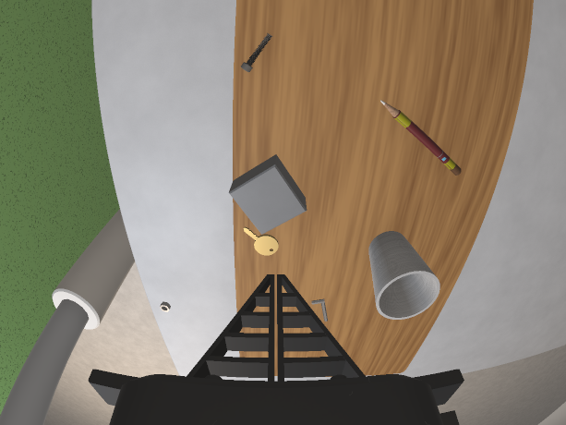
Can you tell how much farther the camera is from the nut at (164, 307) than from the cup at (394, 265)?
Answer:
Approx. 12.1cm
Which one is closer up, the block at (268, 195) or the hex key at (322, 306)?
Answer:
The block
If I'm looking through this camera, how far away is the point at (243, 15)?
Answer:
Approx. 21.8cm
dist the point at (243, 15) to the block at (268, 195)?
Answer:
Approx. 15.9cm
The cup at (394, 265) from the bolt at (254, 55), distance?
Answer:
Approx. 22.1cm
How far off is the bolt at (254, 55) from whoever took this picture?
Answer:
Approx. 23.0cm
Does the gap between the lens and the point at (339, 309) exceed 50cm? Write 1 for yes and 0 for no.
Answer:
0
